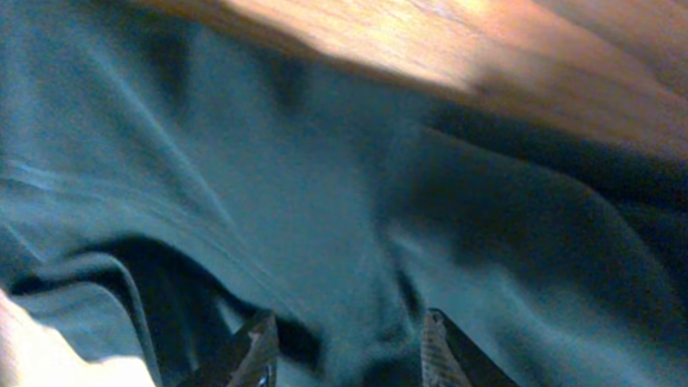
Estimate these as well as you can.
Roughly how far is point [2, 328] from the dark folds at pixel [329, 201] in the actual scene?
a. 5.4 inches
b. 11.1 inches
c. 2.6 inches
b
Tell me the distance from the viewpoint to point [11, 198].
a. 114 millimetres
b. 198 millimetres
b
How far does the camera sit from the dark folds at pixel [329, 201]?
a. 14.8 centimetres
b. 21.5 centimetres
a
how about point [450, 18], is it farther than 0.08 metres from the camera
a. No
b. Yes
b
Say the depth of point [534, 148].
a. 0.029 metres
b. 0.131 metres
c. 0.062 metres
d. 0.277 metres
b
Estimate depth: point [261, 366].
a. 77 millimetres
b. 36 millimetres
a
